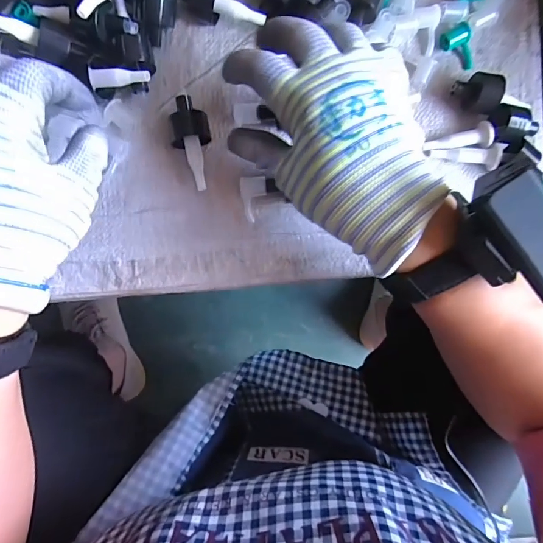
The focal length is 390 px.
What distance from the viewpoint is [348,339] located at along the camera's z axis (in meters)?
0.76

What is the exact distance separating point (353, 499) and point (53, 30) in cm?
35.9

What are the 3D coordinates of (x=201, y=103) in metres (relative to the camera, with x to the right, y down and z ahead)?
(-0.057, -0.136, 0.319)

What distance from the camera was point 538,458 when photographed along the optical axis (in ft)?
0.78

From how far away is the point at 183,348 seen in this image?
2.354 feet

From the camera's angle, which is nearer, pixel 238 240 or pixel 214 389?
pixel 238 240

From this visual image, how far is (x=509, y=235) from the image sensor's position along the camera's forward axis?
0.19m

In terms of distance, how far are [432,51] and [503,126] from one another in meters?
0.09

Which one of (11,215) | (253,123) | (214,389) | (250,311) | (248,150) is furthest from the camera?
(250,311)

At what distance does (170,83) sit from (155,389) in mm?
547

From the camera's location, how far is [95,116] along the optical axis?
0.30 meters

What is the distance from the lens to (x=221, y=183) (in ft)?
1.06

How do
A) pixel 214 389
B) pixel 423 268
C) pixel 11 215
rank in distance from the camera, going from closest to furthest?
pixel 11 215, pixel 423 268, pixel 214 389

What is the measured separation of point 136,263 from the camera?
31.7 centimetres

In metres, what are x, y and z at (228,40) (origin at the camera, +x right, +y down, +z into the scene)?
(-0.035, -0.187, 0.317)

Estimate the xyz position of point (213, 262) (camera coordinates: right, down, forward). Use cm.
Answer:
(-4.8, -0.7, 32.4)

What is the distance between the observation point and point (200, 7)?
290 mm

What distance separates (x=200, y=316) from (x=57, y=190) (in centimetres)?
51.9

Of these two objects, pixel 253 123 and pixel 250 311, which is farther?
pixel 250 311

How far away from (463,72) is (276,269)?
0.767 ft

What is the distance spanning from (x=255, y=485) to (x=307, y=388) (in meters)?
0.18

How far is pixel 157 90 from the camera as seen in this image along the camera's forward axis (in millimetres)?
311

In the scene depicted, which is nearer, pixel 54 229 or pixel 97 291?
pixel 54 229
